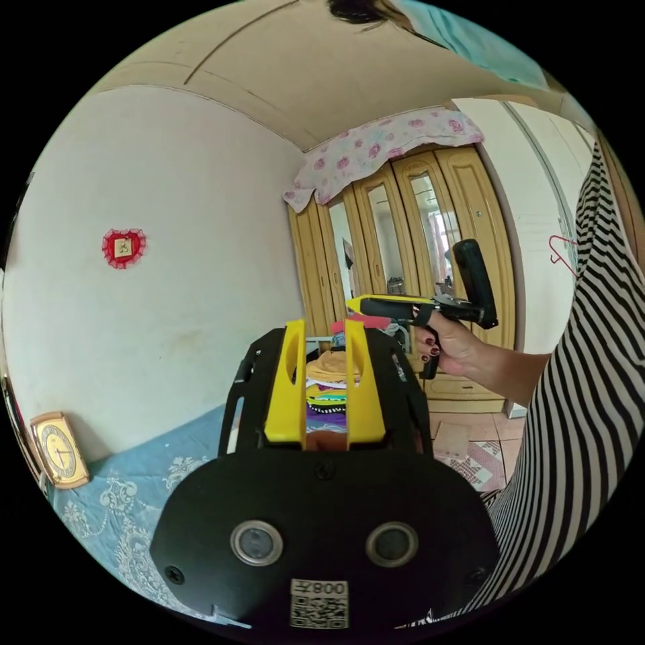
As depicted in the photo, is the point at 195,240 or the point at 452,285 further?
the point at 452,285

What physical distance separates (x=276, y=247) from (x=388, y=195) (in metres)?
1.284

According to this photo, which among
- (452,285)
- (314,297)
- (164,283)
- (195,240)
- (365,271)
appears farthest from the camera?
(314,297)

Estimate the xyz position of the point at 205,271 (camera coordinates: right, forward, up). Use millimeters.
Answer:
(-950, 1278, 456)

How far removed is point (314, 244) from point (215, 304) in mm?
1216

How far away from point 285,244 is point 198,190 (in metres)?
1.139

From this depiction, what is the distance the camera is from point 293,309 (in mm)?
2151

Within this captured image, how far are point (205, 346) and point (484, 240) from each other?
2.453 meters

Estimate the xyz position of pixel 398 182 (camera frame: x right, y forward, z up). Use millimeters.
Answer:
(704, 1415, 1406)

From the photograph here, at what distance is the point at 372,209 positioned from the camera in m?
1.632

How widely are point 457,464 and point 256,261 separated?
251.8 cm

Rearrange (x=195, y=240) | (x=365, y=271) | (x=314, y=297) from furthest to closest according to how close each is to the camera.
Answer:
(x=314, y=297) → (x=365, y=271) → (x=195, y=240)

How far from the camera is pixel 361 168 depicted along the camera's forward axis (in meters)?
1.411

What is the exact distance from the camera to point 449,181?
45.60 inches

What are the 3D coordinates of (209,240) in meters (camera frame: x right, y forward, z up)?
(-0.957, 1.287, 0.724)

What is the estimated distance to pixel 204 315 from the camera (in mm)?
1279

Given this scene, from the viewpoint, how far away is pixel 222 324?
55.40 inches

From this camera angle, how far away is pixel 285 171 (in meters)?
1.986

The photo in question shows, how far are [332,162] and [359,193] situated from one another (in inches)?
20.26

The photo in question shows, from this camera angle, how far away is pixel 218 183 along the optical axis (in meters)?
1.259

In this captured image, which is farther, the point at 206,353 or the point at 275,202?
the point at 275,202

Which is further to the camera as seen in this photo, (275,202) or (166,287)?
(275,202)

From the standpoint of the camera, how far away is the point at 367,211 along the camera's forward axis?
1632mm
